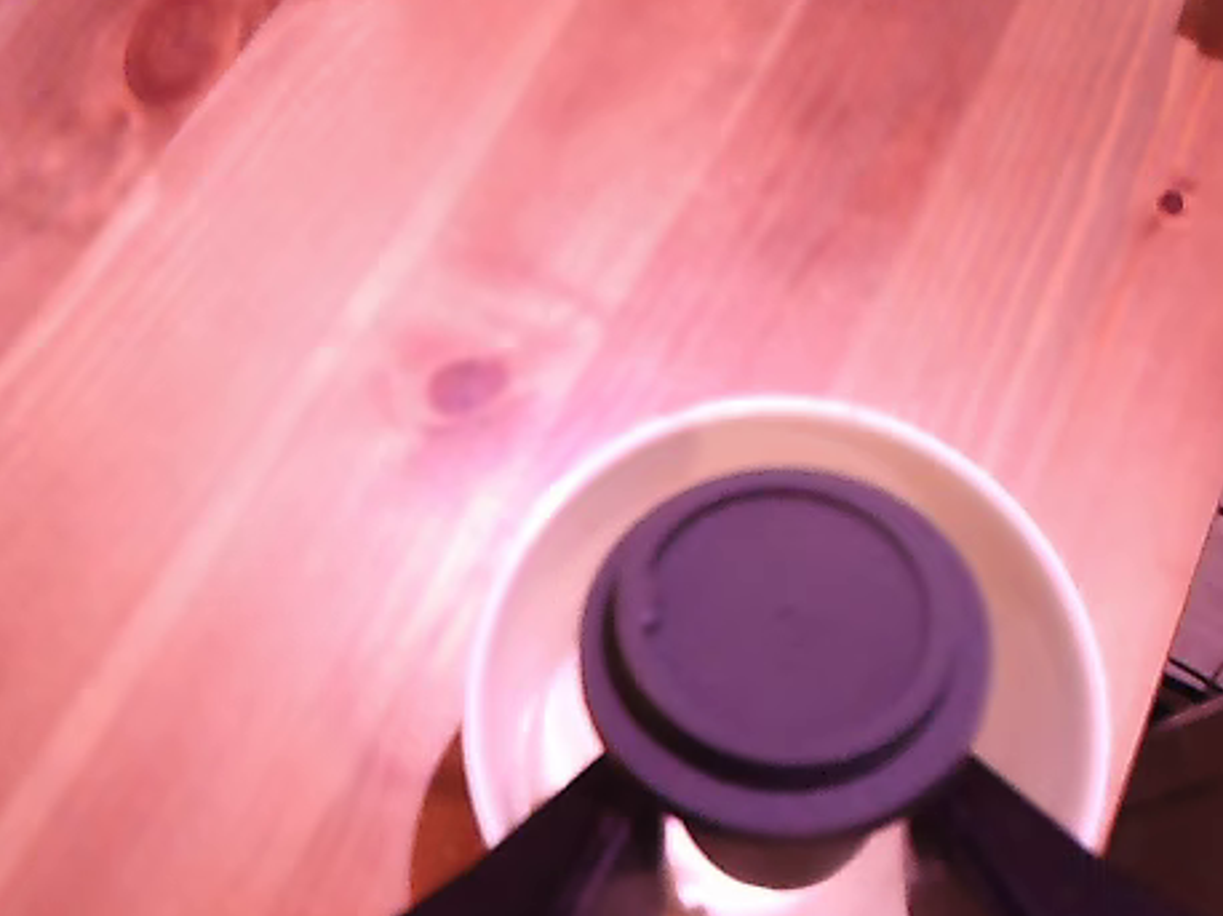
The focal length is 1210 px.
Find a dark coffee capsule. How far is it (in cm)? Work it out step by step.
Location: (783, 652)
Edge pixels: (580, 654), (992, 654)
Apparent size = 992 - 580 = 412 px
Physical size ~ 3.6 cm
Distance = focal length * physical size / apparent size = 1210 * 3.6 / 412 = 10.6 cm
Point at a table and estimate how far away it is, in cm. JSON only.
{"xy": [268, 369], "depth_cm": 23.1}
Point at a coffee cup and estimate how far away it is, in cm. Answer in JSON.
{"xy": [789, 719], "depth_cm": 9.9}
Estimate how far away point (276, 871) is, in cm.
20.7
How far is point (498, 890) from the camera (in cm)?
9.3
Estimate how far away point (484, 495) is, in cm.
23.2
